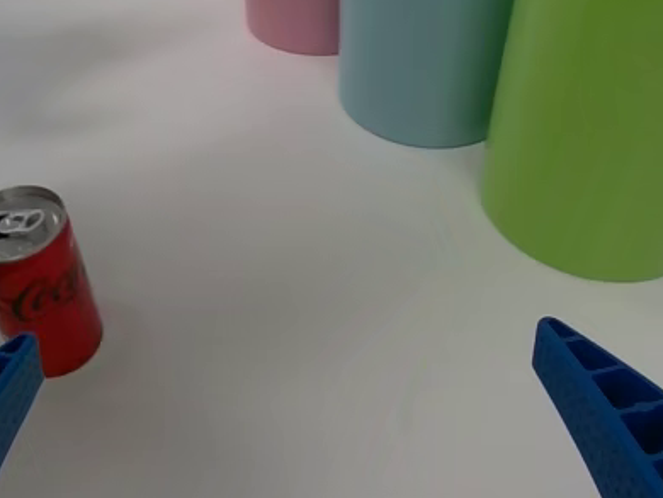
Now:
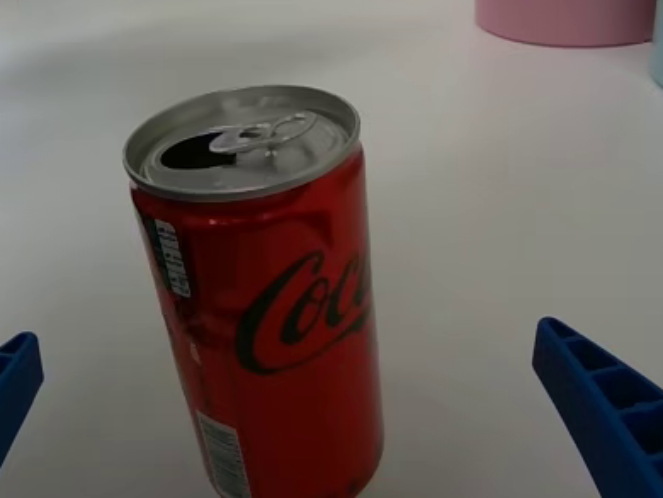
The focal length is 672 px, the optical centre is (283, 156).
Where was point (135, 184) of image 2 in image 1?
out of view
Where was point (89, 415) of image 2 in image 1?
out of view
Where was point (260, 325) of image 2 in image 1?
[22, 304]
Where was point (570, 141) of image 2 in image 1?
[264, 145]
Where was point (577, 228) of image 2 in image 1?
[241, 212]
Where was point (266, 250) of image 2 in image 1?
[19, 278]
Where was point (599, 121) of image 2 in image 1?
[288, 128]
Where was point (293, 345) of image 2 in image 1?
[38, 310]
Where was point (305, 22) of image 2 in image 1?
[118, 7]
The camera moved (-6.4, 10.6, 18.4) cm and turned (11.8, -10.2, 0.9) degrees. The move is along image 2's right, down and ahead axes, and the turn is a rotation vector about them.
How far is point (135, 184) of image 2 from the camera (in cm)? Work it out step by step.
In image 1: out of view, so can't triangulate
Depth ≈ 13.7 cm
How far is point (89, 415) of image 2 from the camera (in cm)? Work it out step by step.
In image 1: out of view, so can't triangulate
Depth ≈ 21.0 cm
